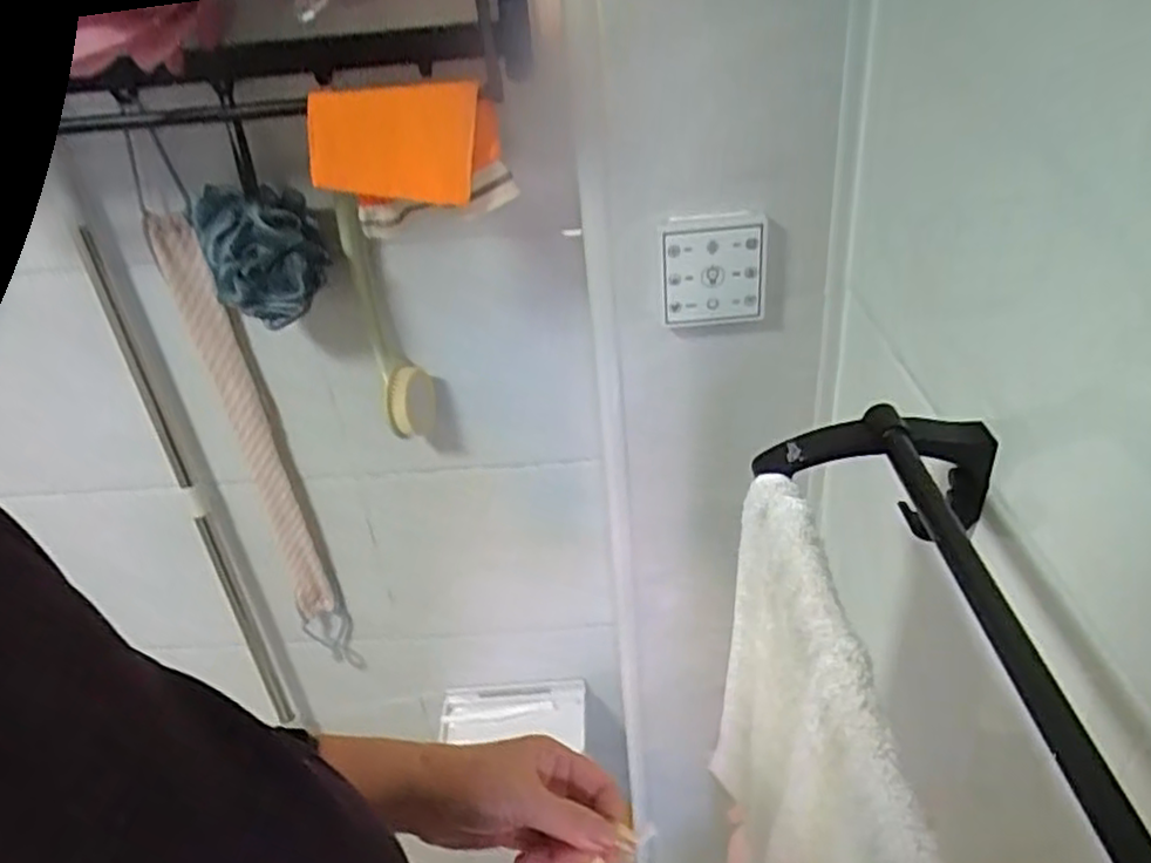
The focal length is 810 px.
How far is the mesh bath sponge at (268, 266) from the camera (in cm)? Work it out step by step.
Edge pixels: (268, 185), (268, 329)
True size ≈ 14.3 cm
Apparent size = 329 - 185 = 144 px
Distance from the camera = focal length × true size / apparent size = 810 × 14.3 / 144 = 80.4 cm
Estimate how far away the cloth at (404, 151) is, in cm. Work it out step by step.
Edge pixels: (307, 140), (477, 140)
True size ≈ 13.3 cm
Apparent size = 477 - 307 = 170 px
Distance from the camera = focal length × true size / apparent size = 810 × 13.3 / 170 = 63.4 cm
